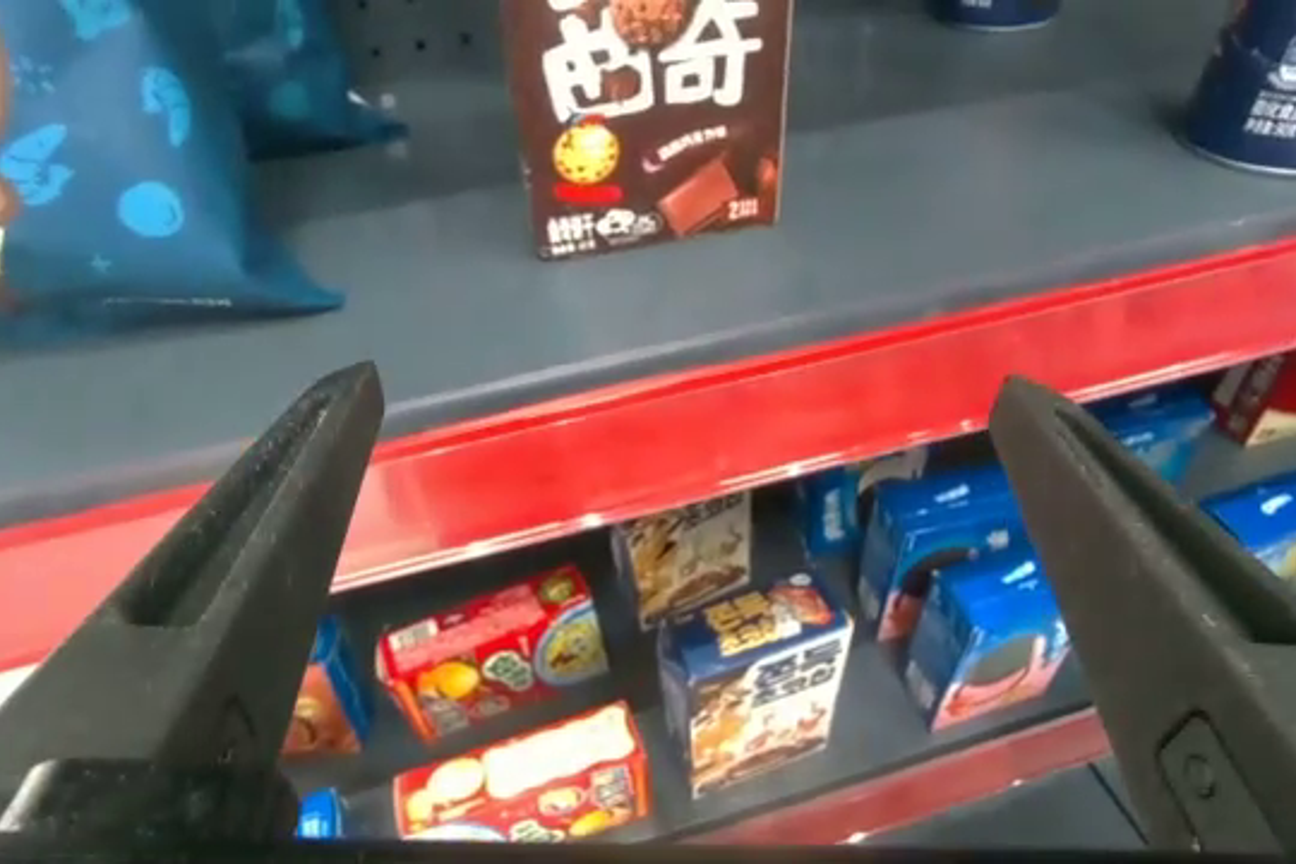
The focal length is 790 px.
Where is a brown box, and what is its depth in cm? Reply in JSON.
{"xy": [642, 75], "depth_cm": 25.9}
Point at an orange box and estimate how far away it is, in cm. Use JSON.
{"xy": [546, 788], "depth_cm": 48.5}
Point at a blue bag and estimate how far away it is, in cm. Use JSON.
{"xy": [56, 219], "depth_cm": 24.4}
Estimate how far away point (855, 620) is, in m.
0.645
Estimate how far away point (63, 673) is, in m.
0.071
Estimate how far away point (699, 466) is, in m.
0.270
